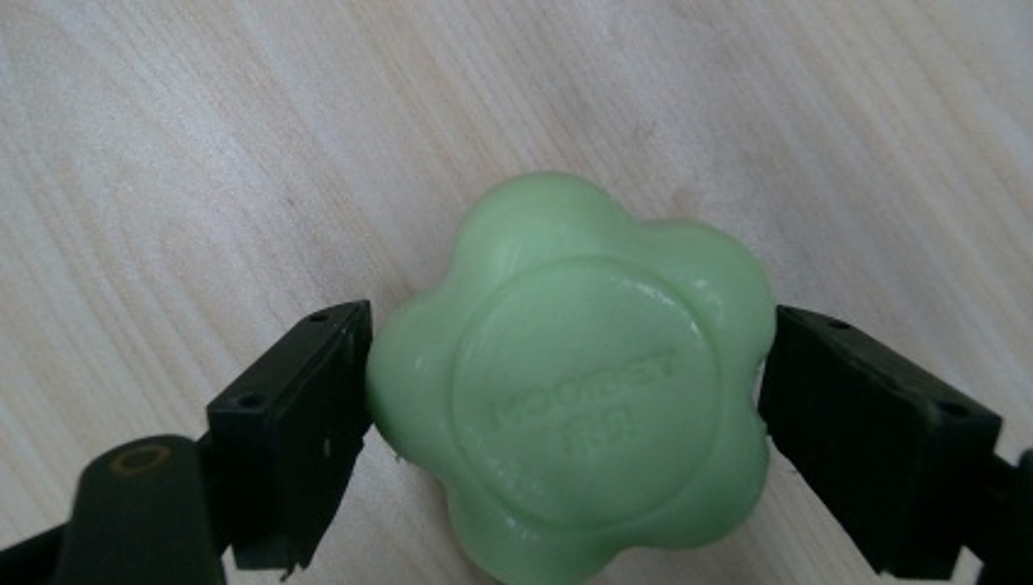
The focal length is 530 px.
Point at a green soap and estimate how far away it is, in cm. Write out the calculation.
Pixel: (564, 366)
Edge pixels: (368, 369), (748, 390)
Span in pixels = sqrt((748 - 368)^2 + (390 - 369)^2) = 381 px
Actual span: about 5.5 cm
Distance = focal length * actual span / span in pixels = 530 * 5.5 / 381 = 7.7 cm
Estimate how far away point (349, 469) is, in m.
0.082
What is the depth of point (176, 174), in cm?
10.6
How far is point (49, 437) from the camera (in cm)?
10.9
